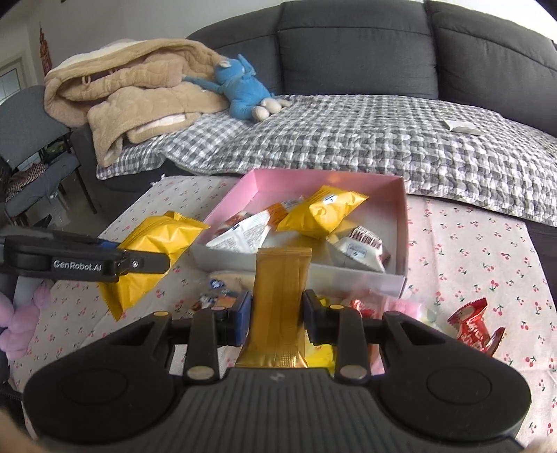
Is the spot at pixel (291,214) at less than 20 centimeters from the camera? Return a boolean. False
Is the spot at pixel (146,186) at less than 39 centimeters from the camera? Return a boolean. False
Is the spot at pixel (233,83) at less than 50 centimeters from the camera? Return a boolean. False
